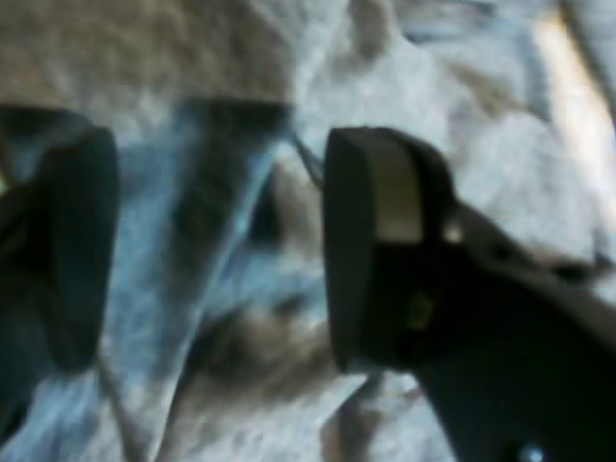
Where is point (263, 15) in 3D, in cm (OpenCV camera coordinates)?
(-1.2, -5.7, 14.8)

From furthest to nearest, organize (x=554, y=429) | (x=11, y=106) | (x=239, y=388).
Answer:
(x=239, y=388) → (x=11, y=106) → (x=554, y=429)

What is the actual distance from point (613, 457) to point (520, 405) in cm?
1.4

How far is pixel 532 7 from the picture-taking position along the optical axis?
0.740 ft

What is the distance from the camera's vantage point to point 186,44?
0.461 feet

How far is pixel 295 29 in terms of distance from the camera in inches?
6.04

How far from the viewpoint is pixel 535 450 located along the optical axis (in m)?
0.08

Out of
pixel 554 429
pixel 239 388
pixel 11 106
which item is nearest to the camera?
pixel 554 429

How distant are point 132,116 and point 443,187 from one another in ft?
0.28

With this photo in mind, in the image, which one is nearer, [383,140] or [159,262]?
[383,140]

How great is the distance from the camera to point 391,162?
0.09 meters

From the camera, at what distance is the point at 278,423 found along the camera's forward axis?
0.19m

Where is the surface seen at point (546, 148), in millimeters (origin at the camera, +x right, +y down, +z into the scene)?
(97, -35, 248)

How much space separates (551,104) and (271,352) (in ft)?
0.52

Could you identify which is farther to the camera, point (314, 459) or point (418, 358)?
point (314, 459)

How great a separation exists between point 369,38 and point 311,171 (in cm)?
4.2

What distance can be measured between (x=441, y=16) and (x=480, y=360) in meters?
0.15

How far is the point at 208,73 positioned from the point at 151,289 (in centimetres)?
6.0

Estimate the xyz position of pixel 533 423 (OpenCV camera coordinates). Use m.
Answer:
(0.027, 0.023, 0.075)

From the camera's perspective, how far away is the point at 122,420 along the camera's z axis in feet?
0.53

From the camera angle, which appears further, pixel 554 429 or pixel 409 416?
pixel 409 416

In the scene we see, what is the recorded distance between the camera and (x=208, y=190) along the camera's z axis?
6.00 inches

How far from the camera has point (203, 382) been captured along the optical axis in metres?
0.18
